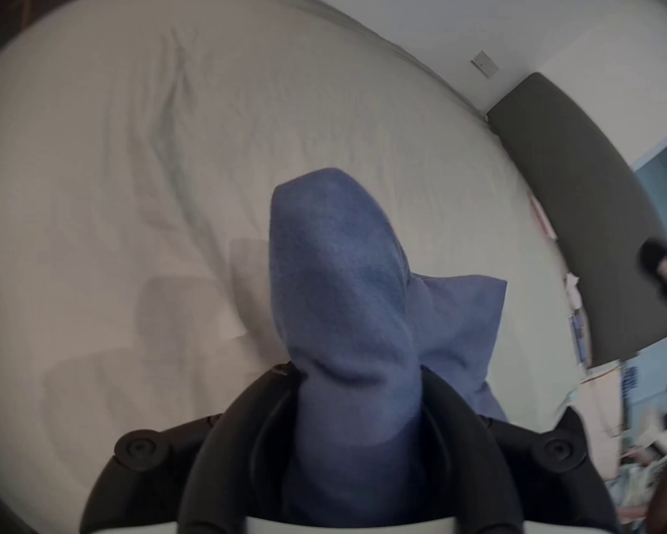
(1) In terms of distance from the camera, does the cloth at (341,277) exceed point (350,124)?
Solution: no
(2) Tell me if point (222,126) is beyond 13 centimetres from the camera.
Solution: yes
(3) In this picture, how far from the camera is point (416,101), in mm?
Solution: Approximately 455 millimetres.
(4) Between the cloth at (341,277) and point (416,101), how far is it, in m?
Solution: Straight line: 0.571 metres.
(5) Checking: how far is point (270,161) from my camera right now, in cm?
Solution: Around 17.9 centimetres.
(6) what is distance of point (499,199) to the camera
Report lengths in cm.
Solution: Roughly 44.7 centimetres.
